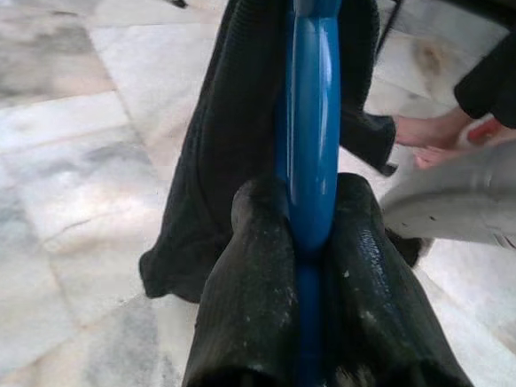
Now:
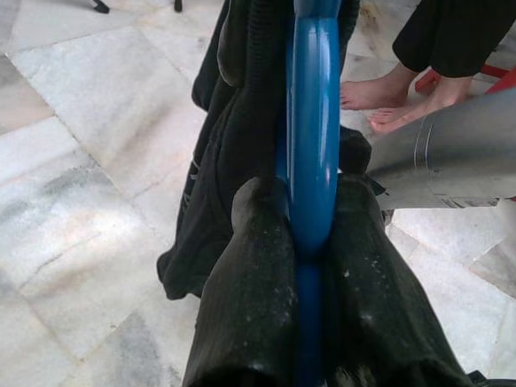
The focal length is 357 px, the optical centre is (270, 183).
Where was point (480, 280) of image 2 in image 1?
[504, 348]
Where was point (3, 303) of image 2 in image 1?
[27, 252]
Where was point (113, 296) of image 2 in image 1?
[128, 271]
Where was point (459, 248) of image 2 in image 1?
[486, 309]
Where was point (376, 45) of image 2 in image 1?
[434, 87]
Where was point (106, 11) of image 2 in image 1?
[183, 6]
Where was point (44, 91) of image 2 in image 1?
[110, 67]
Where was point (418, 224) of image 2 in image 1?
[445, 271]
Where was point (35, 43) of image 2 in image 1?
[112, 23]
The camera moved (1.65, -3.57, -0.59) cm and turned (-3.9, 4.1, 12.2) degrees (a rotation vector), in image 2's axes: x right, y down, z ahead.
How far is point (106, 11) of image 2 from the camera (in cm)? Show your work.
In image 1: (183, 6)
Lens distortion: small
With the camera's turn undone = (183, 6) rotated by (3.9, -4.1, -12.2) degrees = (111, -3)
Parallax in y = -3 − 11 = -14 px
Pixels from centre = -3 − 183 = -186 px
Depth = (focal length × move down − pixels from centre × move ahead) / parallax = (357 × (-3.57) − (-186) × (-0.59)) / (-14) = (-1274.49 − 109.74) / (-14) = -1384.23 / (-14) = 98.9 cm
